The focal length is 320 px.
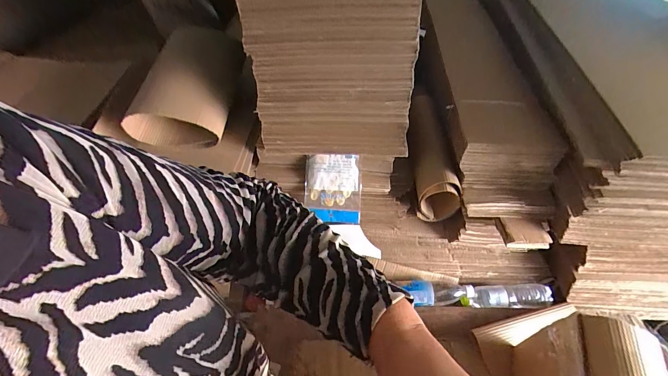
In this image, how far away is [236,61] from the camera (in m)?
0.917

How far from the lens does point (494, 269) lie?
0.851 meters

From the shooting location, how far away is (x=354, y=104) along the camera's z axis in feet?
2.151

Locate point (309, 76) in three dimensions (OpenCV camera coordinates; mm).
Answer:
(-47, -216, 616)

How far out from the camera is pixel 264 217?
30.3cm

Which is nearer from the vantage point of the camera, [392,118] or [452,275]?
[392,118]

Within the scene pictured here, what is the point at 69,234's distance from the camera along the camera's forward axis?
0.163m

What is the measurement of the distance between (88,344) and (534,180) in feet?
2.589

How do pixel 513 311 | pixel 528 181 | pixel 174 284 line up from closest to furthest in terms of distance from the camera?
pixel 174 284, pixel 528 181, pixel 513 311

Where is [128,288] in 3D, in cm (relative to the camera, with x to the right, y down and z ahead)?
(-11.1, 5.4, 17.1)

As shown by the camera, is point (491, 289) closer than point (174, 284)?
No

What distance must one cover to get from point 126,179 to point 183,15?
105.6cm

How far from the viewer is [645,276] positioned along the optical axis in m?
0.741

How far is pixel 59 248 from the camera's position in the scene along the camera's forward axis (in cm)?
15.7

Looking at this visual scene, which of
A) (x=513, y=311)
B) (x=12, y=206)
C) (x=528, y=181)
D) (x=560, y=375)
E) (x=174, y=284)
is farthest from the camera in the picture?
(x=513, y=311)

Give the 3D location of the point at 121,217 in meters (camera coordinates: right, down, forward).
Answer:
(-0.132, 0.019, 0.197)

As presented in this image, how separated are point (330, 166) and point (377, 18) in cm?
33.7

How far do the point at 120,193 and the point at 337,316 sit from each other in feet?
0.559

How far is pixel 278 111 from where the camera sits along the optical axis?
2.182 feet

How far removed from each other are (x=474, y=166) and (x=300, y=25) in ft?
1.462

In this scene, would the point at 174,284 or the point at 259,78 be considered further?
the point at 259,78

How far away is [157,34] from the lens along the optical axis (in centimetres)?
110.6

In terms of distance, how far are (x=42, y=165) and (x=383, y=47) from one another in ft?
1.678
